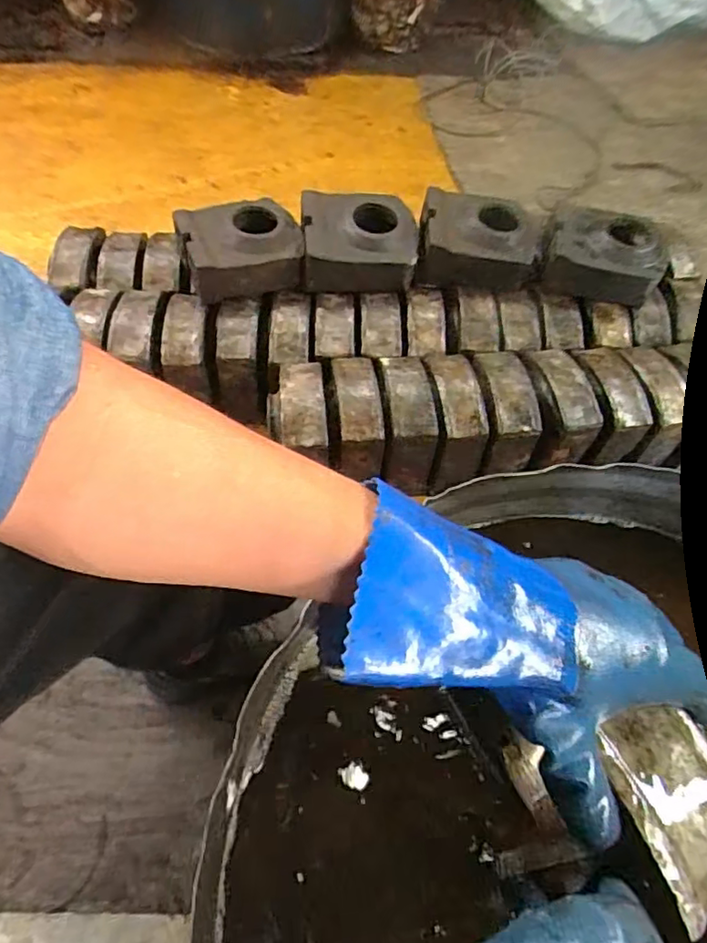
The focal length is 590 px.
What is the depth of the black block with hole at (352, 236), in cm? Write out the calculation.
Edge pixels: (304, 242), (418, 242)
Physical size ≈ 18.8 cm
Apparent size = 418 − 304 = 114 px
Depth = focal length × physical size / apparent size = 590 × 18.8 / 114 = 97.3 cm
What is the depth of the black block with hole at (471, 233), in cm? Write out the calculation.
Edge pixels: (419, 239), (542, 239)
Physical size ≈ 20.4 cm
Apparent size = 542 − 419 = 123 px
Depth = focal length × physical size / apparent size = 590 × 20.4 / 123 = 97.9 cm
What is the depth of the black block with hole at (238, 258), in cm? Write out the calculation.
Edge pixels: (185, 257), (303, 239)
Physical size ≈ 19.5 cm
Apparent size = √((303 − 185)² + (257 − 239)²) = 119 px
Depth = focal length × physical size / apparent size = 590 × 19.5 / 119 = 96.7 cm
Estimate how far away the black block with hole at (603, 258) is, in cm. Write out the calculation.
Edge pixels: (544, 247), (667, 268)
Physical size ≈ 20.8 cm
Apparent size = √((667 − 544)² + (268 − 247)²) = 125 px
Depth = focal length × physical size / apparent size = 590 × 20.8 / 125 = 98.2 cm
